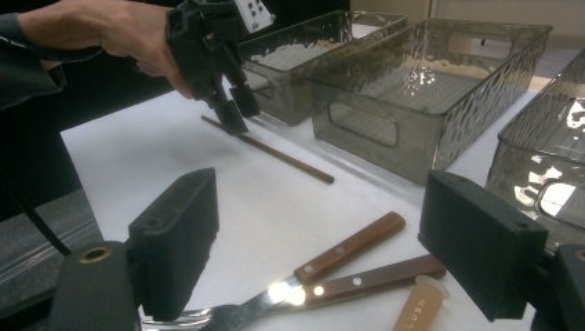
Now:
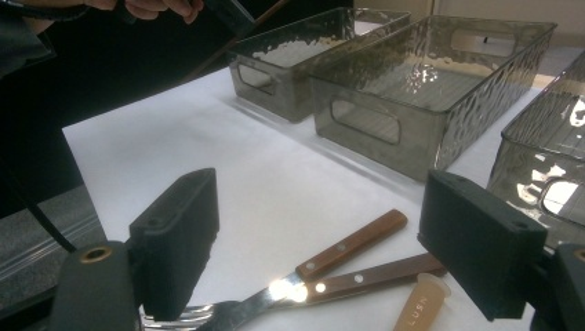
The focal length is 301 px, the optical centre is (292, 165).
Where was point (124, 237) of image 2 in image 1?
[124, 238]
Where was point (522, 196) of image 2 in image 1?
[519, 198]
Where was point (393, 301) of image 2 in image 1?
[392, 304]
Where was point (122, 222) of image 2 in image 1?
[120, 224]
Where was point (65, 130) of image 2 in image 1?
[63, 134]
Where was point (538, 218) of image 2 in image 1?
[536, 220]
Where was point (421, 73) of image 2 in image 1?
[418, 76]
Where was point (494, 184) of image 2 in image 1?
[491, 185]
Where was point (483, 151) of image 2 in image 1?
[480, 153]
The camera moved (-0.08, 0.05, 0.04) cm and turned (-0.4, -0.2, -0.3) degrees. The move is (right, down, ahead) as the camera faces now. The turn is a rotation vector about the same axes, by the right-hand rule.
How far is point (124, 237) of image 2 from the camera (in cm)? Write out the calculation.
Match in image 1: (124, 238)
Lens distortion: small
Without the rotation = (124, 238) rotated by (0.4, 0.2, 0.3) degrees = (125, 235)
Disparity in y = 235 - 237 = -2 px, too small to triangulate
Depth by eye ~ 27.6 cm
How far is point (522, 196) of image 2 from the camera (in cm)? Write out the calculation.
Match in image 1: (519, 198)
Lens distortion: small
Without the rotation = (519, 198) rotated by (0.4, 0.2, 0.3) degrees = (520, 197)
Disparity in x = 520 - 522 = -2 px, too small to triangulate
Depth by eye ~ 20.5 cm
